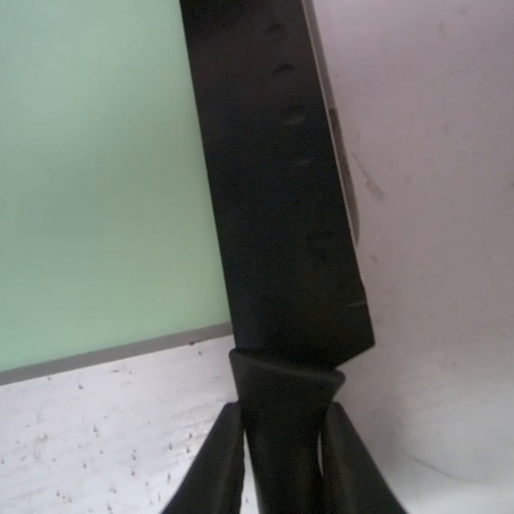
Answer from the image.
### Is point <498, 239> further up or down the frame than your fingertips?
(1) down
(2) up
2

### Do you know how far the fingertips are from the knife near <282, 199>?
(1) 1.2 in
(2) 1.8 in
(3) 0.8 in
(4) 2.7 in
4

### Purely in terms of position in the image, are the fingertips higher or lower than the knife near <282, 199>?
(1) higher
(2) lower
2

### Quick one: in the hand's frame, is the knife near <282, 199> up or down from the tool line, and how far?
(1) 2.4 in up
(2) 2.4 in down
1

